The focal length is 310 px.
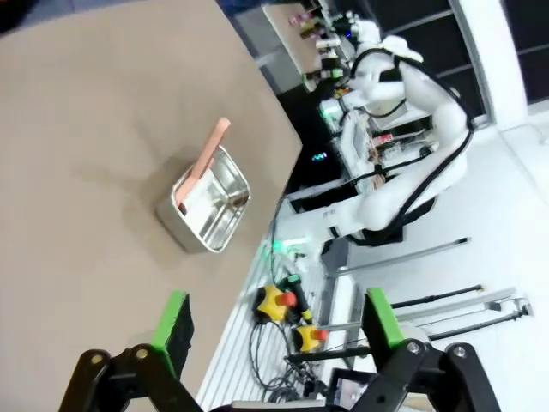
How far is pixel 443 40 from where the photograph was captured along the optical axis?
3484mm

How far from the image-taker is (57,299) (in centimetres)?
29.1

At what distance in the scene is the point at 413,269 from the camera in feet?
9.22

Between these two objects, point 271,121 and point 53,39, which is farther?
point 271,121

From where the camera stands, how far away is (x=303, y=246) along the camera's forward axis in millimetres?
1018

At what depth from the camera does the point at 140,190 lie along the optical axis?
44.2 centimetres

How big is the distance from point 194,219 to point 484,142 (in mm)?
4402

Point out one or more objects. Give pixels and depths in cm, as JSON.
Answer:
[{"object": "table", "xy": [87, 112], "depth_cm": 38.5}, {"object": "pan", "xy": [207, 207], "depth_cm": 56.2}]

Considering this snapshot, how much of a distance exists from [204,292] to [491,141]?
443.4cm

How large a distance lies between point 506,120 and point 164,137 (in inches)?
188.54

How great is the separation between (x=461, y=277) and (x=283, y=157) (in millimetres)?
2348

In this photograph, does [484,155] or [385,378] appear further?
[484,155]

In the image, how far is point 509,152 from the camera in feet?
10.21

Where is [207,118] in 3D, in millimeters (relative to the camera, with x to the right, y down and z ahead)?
(-141, -197, 632)

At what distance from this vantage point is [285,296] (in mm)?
813

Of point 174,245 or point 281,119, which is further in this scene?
point 281,119

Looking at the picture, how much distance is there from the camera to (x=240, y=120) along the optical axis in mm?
746

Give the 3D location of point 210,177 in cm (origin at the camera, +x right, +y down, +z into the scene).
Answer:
(-12.0, -6.4, 58.4)
